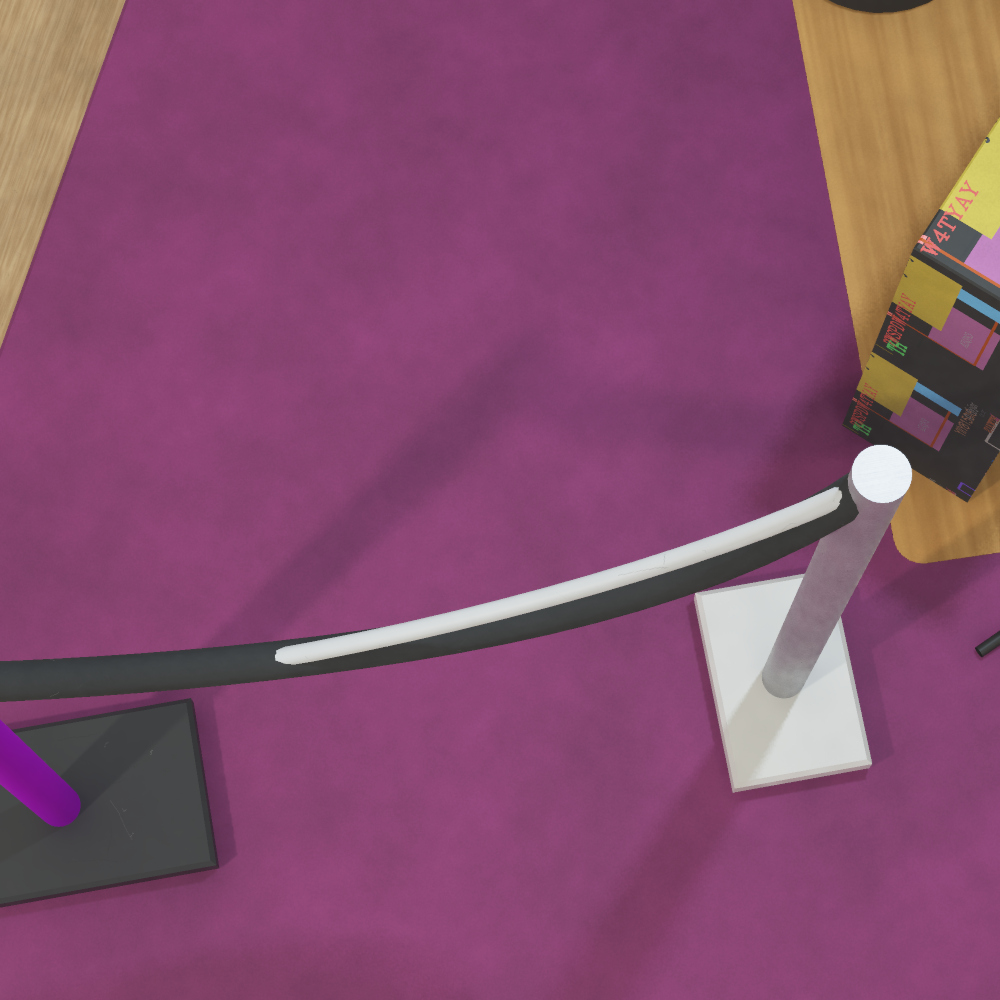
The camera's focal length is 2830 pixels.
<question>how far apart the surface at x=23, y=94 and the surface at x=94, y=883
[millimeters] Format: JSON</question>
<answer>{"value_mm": 1100}</answer>
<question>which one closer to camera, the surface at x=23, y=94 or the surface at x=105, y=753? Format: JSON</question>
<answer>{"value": "surface at x=105, y=753"}</answer>
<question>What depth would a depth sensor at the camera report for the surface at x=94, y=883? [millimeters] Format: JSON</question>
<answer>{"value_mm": 1138}</answer>
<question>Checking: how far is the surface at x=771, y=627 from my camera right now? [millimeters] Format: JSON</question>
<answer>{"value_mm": 1161}</answer>
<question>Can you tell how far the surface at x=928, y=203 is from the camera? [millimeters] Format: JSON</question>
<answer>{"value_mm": 1221}</answer>
